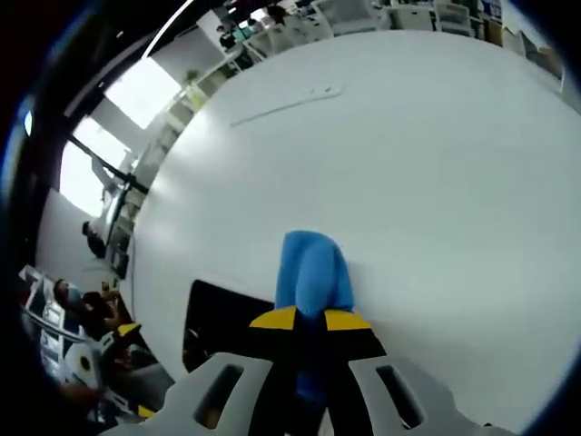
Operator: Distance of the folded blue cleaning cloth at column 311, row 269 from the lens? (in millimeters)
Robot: roughly 117 mm
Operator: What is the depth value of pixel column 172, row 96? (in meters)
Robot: roughly 3.182 m
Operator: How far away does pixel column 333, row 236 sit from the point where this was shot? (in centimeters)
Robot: roughly 19.7 cm
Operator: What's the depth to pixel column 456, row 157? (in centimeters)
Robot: roughly 16.5 cm
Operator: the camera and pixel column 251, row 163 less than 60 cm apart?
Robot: yes
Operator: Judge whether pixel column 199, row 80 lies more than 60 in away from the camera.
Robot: yes
